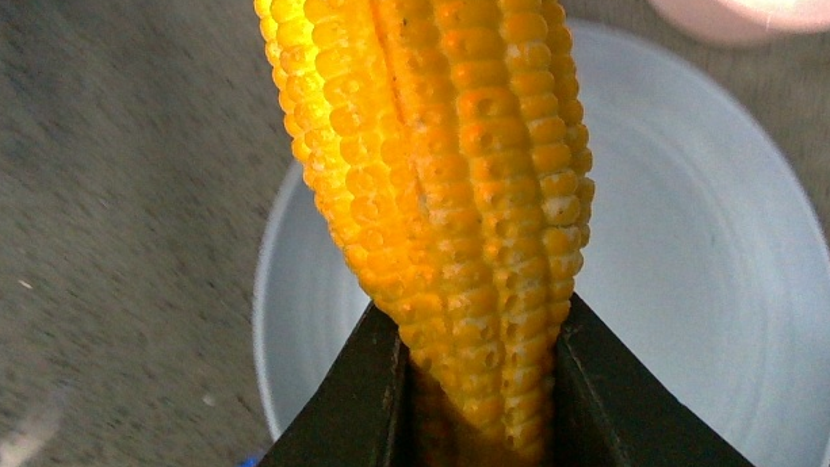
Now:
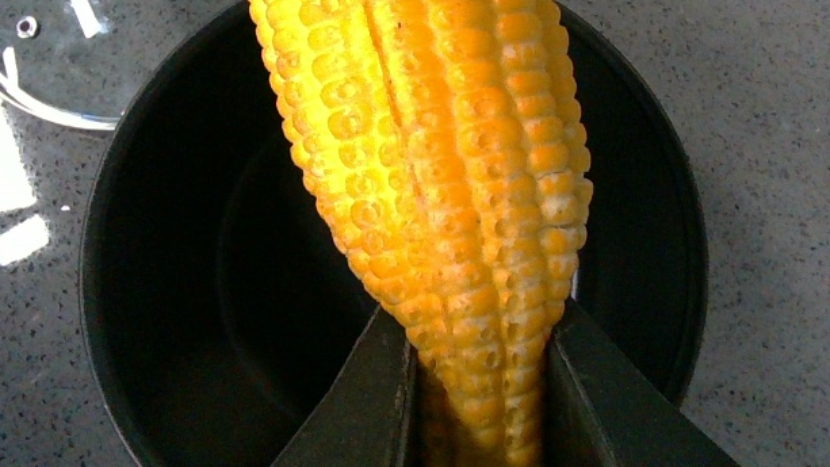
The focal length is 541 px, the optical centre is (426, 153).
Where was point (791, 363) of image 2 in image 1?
out of view
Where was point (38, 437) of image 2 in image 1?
out of view
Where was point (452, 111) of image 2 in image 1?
moved
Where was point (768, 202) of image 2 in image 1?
out of view
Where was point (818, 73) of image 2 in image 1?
out of view
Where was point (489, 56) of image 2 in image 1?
moved
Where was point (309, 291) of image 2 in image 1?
out of view
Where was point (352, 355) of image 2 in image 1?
on the gripper
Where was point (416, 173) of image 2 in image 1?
moved
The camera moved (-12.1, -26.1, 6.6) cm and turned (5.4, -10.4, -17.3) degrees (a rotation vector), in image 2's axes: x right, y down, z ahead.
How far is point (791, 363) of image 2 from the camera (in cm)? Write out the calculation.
Same point in image 1: out of view, so can't triangulate
Depth ≈ 22.7 cm
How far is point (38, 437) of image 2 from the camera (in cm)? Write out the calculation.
Same point in image 1: out of view, so can't triangulate
Depth ≈ 19.7 cm
